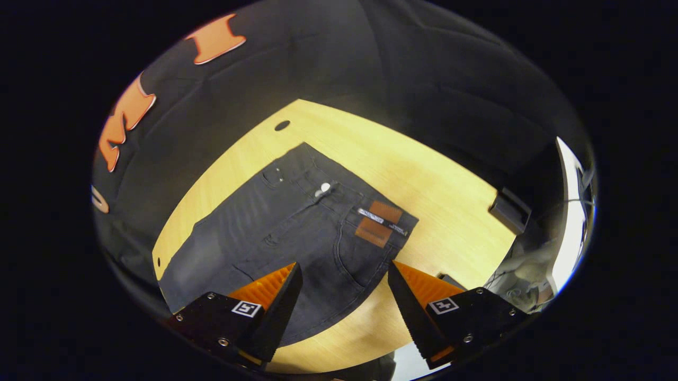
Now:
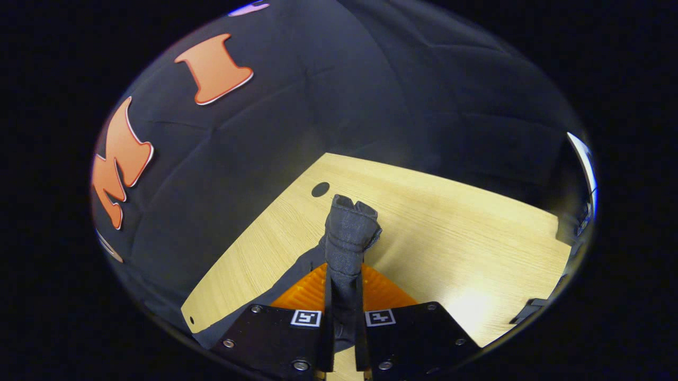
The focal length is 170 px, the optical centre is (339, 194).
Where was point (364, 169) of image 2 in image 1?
[321, 114]
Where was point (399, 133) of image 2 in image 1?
[371, 91]
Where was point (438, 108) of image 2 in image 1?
[415, 76]
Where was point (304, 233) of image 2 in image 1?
[259, 158]
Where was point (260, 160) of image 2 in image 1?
[239, 102]
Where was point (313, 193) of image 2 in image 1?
[276, 128]
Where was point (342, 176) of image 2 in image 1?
[302, 118]
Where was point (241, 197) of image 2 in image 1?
[219, 131]
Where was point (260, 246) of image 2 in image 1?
[226, 170]
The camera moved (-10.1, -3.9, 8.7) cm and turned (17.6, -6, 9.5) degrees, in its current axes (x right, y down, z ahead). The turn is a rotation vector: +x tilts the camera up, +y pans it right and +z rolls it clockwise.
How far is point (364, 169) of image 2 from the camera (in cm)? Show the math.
Same point in image 1: (321, 114)
Lens distortion: too large to triangulate
Depth by eye ≈ 43.6 cm
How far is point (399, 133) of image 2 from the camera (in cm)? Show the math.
Same point in image 1: (371, 91)
Lens distortion: too large to triangulate
Depth by eye ≈ 59.7 cm
